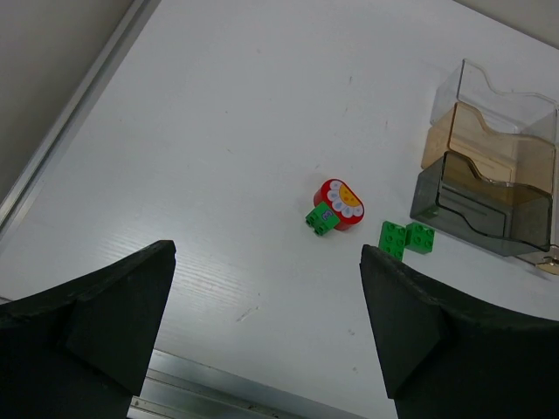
(1) distance camera pixel (382,388)
1) 0.73 m 2) 0.39 m 3) 1.37 m
Solution: 2
(2) Say the depth of pixel (249,366).
1) 0.77 m 2) 0.37 m
Solution: 2
(3) how far apart pixel (249,366) and pixel (221,278)
1) 0.10 m 2) 0.47 m 3) 1.03 m 4) 0.22 m
Solution: 1
(4) From where this photo was taken, how far away is pixel (240,403)?
1) 0.36 m 2) 0.23 m 3) 0.87 m 4) 0.56 m
Solution: 1
(5) i need the depth for pixel (221,278)
1) 0.62 m 2) 0.39 m
Solution: 2
(6) Pixel (391,246): more than 0.9 m from the lens or not?
1) No 2) Yes
Solution: 1
(7) camera to pixel (37,257) distance pls
1) 0.20 m 2) 0.12 m 3) 0.36 m
Solution: 3
